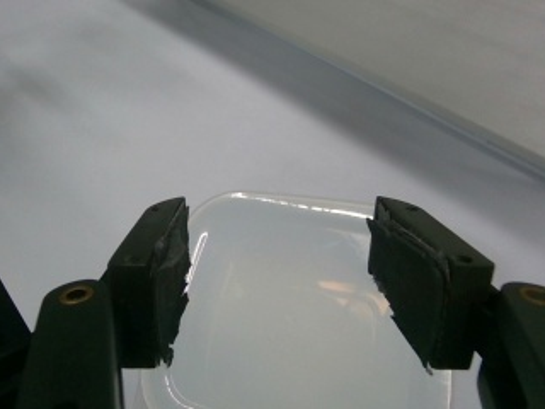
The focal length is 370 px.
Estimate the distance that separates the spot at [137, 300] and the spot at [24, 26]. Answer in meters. Looks like 0.465 meters.
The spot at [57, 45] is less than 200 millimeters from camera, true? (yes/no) no
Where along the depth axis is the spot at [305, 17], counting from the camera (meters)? Looks like 0.307 meters.
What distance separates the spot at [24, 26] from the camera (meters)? The camera is 0.393 meters from the spot at [24, 26].
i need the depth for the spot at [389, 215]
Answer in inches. 3.7 inches or so.
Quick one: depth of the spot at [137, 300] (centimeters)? Estimated at 6.8 centimeters.
